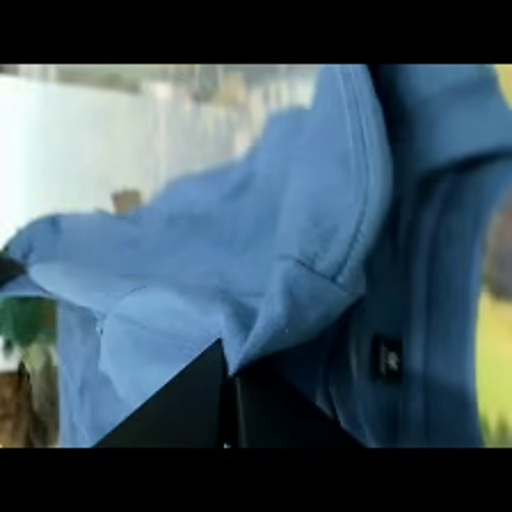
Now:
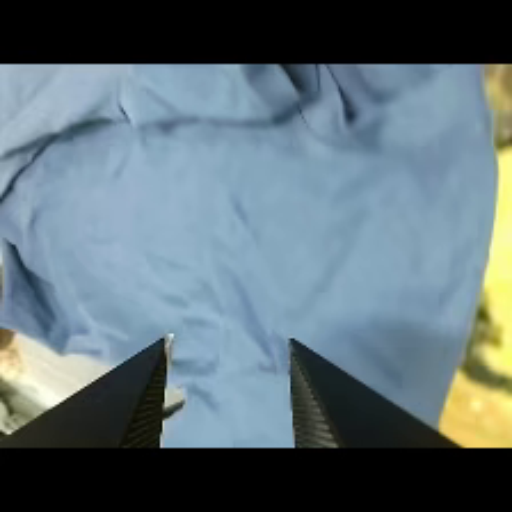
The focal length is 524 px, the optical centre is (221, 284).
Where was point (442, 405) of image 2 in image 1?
out of view
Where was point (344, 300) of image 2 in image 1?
out of view
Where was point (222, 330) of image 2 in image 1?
out of view
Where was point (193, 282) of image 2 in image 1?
out of view
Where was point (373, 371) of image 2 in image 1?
out of view
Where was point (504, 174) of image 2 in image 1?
out of view
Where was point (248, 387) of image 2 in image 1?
out of view
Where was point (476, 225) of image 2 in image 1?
out of view
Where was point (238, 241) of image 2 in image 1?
out of view
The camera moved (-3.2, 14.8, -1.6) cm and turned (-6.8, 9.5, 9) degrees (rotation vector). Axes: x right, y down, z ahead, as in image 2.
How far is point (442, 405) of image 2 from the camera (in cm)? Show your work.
Match in image 1: out of view, so can't triangulate
Depth: about 24.1 cm
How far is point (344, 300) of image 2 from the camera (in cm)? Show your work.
Match in image 1: out of view, so can't triangulate
Depth: about 26.5 cm
